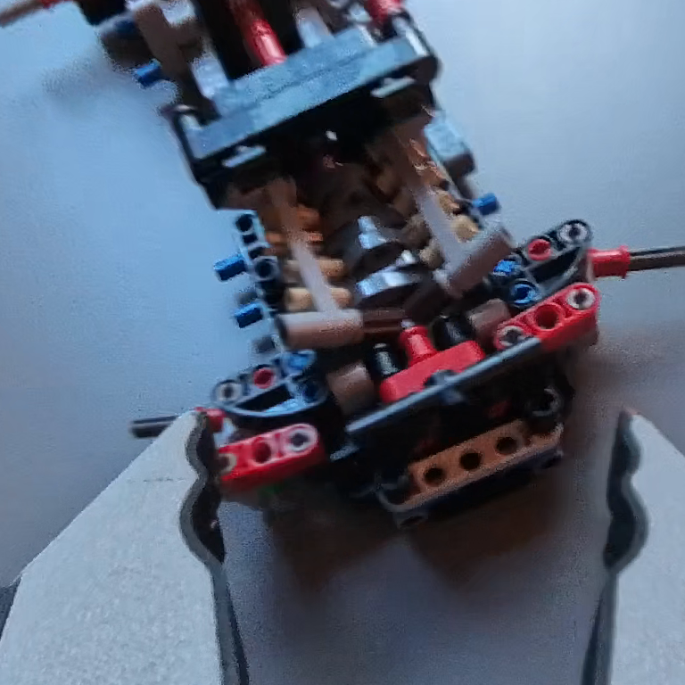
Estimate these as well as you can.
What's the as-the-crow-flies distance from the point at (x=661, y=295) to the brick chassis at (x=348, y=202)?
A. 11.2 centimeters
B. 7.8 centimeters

B

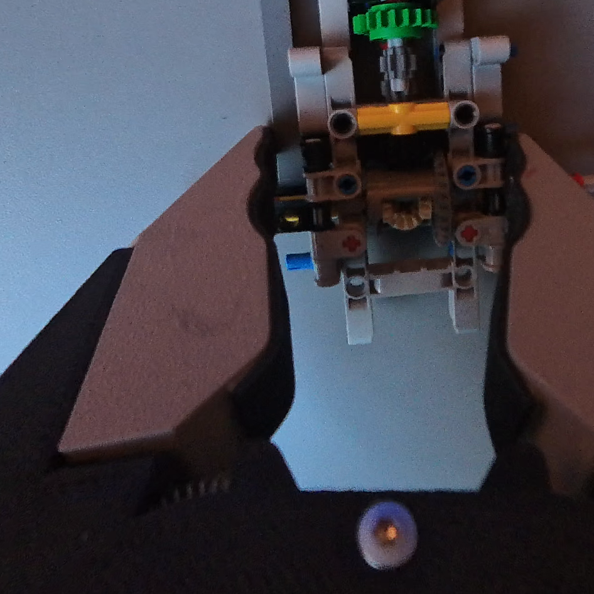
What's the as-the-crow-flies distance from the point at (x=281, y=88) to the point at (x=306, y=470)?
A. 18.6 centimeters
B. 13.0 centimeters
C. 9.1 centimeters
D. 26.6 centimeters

B

